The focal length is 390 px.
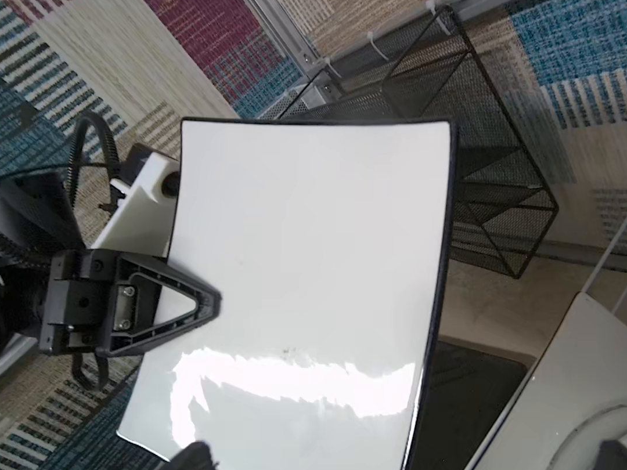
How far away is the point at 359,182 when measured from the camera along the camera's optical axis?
0.21 meters

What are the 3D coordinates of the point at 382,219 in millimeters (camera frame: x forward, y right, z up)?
(196, 37, 7)

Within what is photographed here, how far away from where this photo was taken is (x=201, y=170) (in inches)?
11.73

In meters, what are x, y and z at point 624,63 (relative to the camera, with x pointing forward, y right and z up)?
(0.332, 0.306, 0.161)

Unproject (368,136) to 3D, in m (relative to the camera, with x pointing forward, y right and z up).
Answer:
(0.206, 0.031, 0.048)

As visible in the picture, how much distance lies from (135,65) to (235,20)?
0.17 m

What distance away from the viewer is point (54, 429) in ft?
2.29

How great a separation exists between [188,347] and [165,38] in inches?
22.07

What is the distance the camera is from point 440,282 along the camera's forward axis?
0.17 metres

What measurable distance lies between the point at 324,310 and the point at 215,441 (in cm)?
11.1

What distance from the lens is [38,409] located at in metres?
0.69

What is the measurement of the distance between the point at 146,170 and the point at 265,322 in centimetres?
15.2

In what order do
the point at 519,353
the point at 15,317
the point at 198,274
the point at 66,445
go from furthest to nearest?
the point at 66,445, the point at 519,353, the point at 15,317, the point at 198,274

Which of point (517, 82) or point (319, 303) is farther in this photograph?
point (517, 82)

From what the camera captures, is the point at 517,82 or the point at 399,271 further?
the point at 517,82

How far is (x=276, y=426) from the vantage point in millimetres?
236

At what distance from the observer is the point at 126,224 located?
0.33 m

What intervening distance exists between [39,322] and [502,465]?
13.20 inches

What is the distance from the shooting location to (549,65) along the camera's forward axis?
1.306ft

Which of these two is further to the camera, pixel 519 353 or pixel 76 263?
pixel 519 353

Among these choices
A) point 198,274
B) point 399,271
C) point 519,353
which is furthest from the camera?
point 519,353

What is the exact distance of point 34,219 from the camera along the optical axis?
0.35m

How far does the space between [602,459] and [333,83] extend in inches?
26.62
